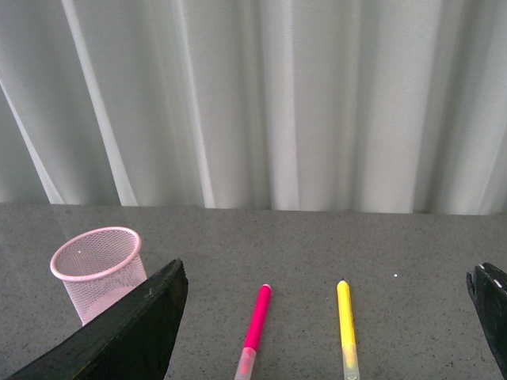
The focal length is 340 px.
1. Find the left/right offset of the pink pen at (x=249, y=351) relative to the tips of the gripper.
2.3 in to the left
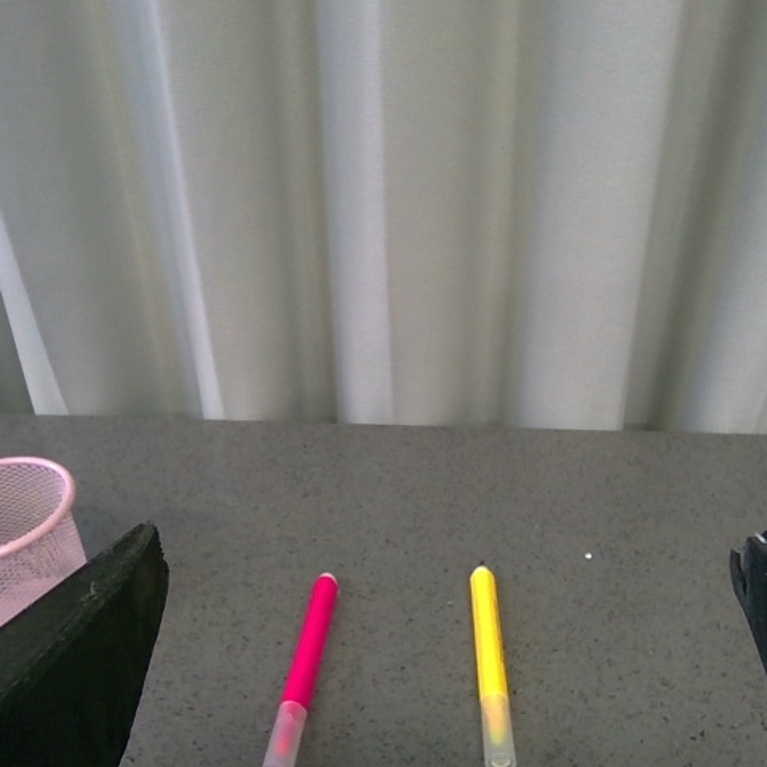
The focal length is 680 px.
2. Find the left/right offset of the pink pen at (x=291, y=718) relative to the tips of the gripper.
2.3 in to the left
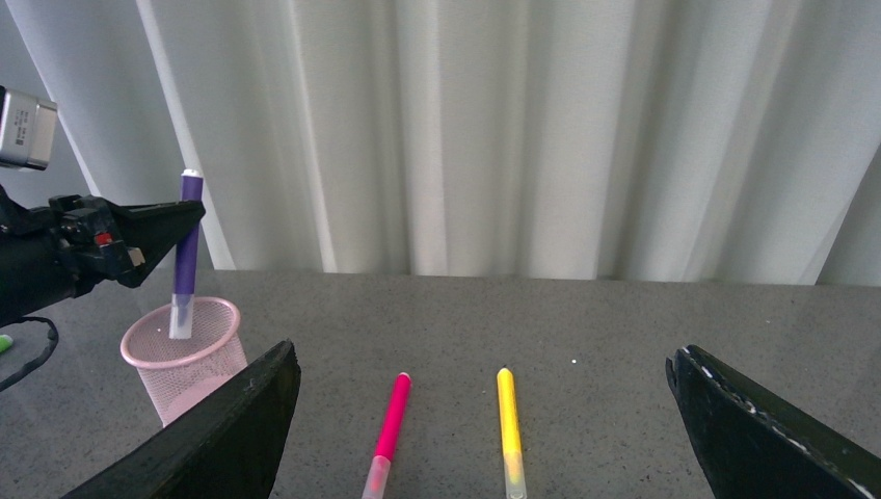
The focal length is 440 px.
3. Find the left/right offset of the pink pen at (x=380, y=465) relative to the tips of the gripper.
2.3 in to the left
